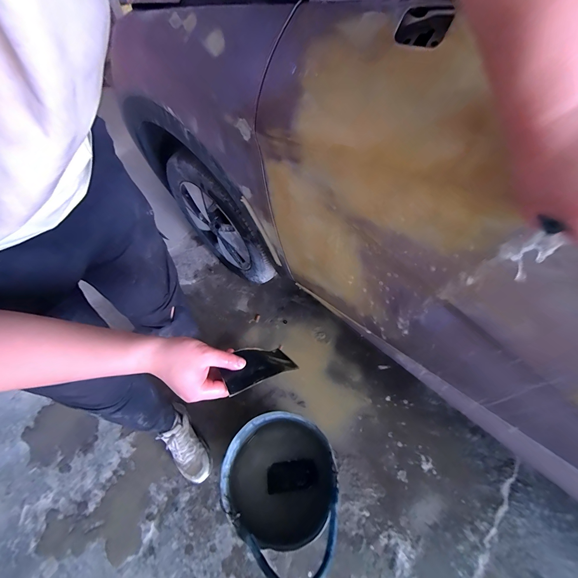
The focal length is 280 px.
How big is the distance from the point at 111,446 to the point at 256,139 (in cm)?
119.6

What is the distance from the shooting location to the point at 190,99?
2.151 ft

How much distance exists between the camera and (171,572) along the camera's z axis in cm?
84.4

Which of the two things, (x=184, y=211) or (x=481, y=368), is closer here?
(x=481, y=368)

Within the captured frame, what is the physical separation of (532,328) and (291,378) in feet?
2.92

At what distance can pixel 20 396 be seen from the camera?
116.7cm

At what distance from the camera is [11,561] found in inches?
35.22

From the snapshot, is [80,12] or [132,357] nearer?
[80,12]

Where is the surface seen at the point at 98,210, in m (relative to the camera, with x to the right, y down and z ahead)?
(-0.363, -0.149, 0.536)

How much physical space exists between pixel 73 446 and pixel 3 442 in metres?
0.30

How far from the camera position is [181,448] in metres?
0.95

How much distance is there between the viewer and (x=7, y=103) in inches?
8.41

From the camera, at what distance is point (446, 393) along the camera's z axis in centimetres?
74.5

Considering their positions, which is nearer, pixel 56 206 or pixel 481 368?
pixel 56 206

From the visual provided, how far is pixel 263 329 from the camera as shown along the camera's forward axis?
4.280ft

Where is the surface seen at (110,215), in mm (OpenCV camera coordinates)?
(-353, -146, 556)

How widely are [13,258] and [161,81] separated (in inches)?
22.53

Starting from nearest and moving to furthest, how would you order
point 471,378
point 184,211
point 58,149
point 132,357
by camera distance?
point 58,149, point 132,357, point 471,378, point 184,211

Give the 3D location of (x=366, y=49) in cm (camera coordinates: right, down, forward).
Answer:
(9.9, -30.5, 35.8)

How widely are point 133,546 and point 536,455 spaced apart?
1165 mm

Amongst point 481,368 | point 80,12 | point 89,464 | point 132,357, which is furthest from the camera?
point 89,464

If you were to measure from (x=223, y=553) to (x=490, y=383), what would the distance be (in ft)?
3.00

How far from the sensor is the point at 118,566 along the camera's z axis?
2.833 ft
